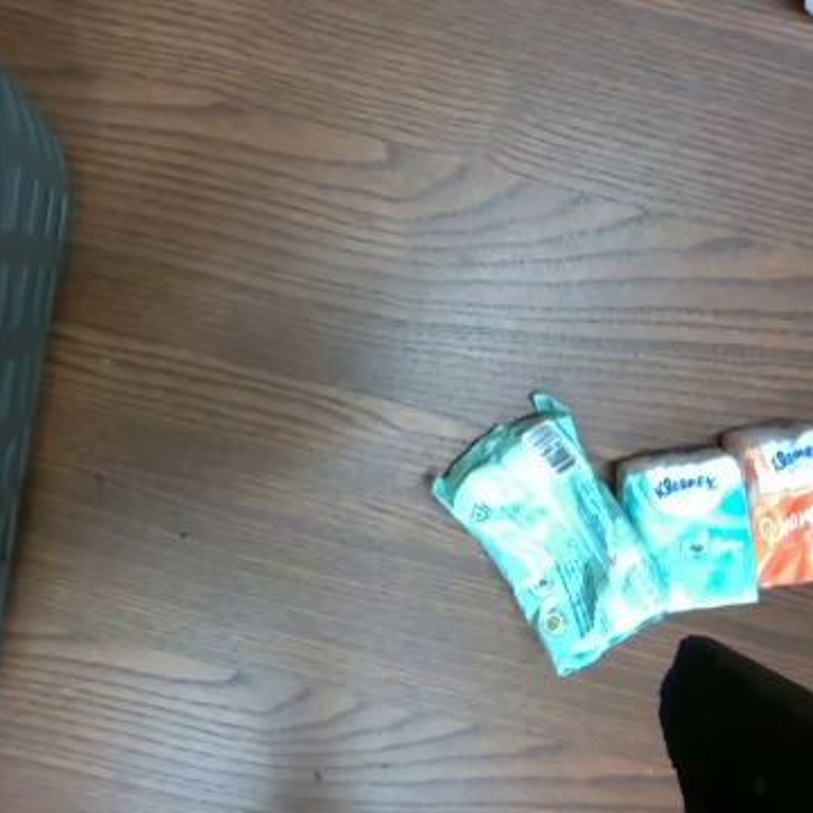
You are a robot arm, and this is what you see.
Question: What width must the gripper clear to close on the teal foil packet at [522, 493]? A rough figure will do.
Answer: 6 cm

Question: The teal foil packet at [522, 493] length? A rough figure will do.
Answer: 12 cm

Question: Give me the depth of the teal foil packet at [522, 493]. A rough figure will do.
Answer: 36 cm

